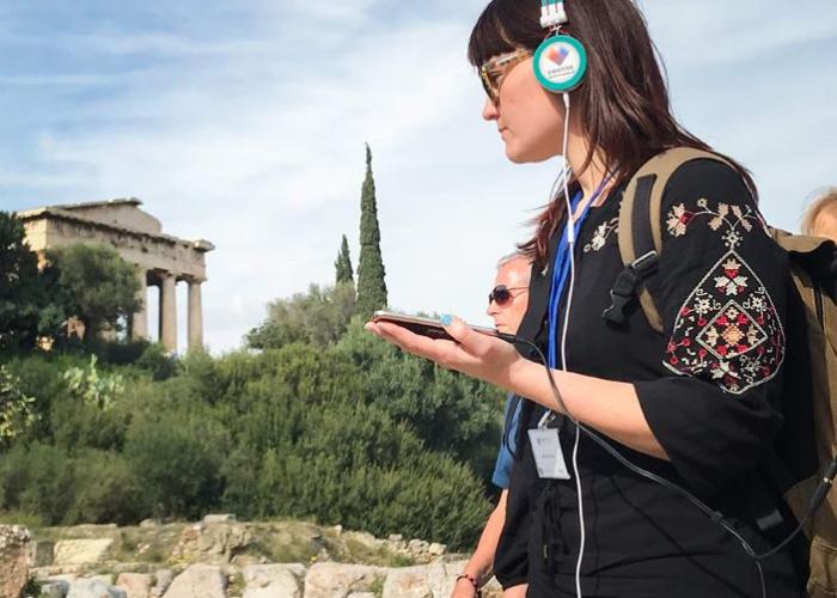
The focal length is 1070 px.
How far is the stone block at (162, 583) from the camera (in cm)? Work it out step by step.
Edges: (167, 568), (152, 597)
True size ≈ 33.4 cm
Size in the image = √((167 − 152)² + (597 − 568)²) = 33 px
Distance = focal length × true size / size in the image = 1070 × 33.4 / 33 = 1083.0 cm
